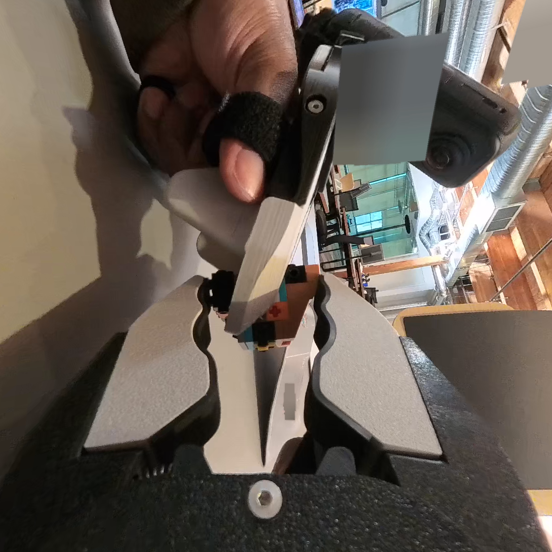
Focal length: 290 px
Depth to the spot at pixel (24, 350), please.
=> I'd estimate 0.094 m.
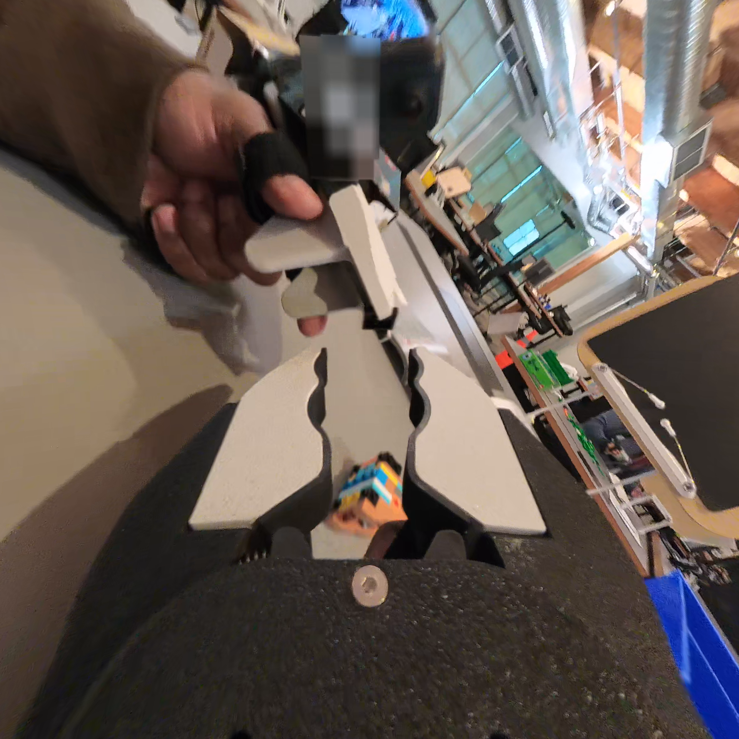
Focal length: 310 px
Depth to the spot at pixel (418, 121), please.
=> I'd estimate 0.197 m.
